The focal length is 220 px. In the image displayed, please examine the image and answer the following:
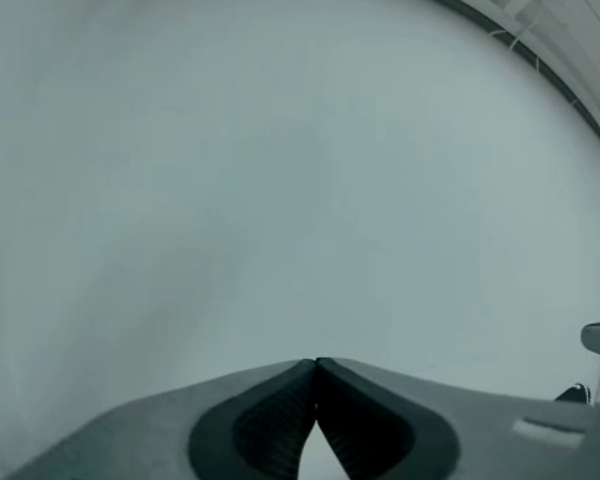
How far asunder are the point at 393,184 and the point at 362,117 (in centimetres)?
18.5

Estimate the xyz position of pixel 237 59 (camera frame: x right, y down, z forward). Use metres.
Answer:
(-0.168, -0.470, 0.481)

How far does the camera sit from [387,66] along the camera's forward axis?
54.4 cm

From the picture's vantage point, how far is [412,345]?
0.396 metres

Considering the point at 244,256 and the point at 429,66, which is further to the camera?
the point at 429,66

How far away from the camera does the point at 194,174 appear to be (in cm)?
40.9

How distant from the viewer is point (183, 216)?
39.1cm

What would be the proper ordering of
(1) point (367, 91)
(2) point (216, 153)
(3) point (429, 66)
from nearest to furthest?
(2) point (216, 153) → (1) point (367, 91) → (3) point (429, 66)

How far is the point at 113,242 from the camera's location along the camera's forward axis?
36.4 centimetres

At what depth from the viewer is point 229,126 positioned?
438 mm

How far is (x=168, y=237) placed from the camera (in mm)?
380

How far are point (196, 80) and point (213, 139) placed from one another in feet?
0.637

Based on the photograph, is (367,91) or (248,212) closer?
(248,212)

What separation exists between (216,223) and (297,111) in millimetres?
305

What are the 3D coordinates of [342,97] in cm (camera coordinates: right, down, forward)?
(9.9, -35.6, 49.1)

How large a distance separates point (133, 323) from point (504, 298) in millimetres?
872

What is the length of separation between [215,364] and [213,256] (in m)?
0.195

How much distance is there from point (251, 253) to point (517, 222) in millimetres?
766

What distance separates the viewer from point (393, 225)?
0.440 m

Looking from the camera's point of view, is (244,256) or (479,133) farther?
(479,133)

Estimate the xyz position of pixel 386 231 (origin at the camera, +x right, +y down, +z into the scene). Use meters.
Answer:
(0.178, -0.020, 0.435)

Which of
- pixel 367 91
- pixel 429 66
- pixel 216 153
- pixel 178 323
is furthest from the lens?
pixel 429 66

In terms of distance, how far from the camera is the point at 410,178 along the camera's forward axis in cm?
46.9
